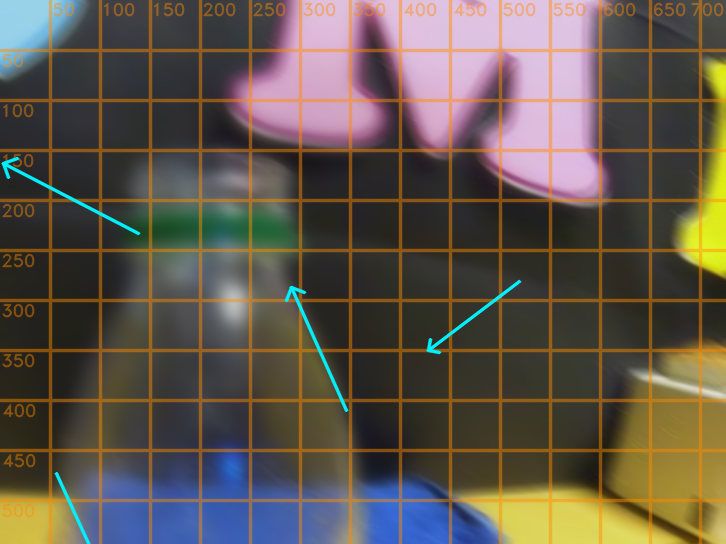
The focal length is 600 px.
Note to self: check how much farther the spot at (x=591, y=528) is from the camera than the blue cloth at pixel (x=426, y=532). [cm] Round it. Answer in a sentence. The spot at (x=591, y=528) sits 9 centimetres further back.
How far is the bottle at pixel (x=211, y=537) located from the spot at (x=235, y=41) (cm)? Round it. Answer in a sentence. The distance is about 37 centimetres.
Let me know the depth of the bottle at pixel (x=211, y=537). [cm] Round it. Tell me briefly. Looks like 8 centimetres.
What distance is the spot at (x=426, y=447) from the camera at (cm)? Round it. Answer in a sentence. That's 49 centimetres.
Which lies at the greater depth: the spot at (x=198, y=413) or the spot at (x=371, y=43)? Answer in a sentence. It would be the spot at (x=371, y=43).
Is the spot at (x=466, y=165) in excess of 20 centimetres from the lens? yes
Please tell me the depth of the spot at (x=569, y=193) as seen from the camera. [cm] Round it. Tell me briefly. Somewhere near 50 centimetres.
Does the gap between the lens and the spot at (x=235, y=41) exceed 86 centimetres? no
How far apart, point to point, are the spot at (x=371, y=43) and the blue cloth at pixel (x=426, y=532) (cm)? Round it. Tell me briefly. About 41 centimetres apart.
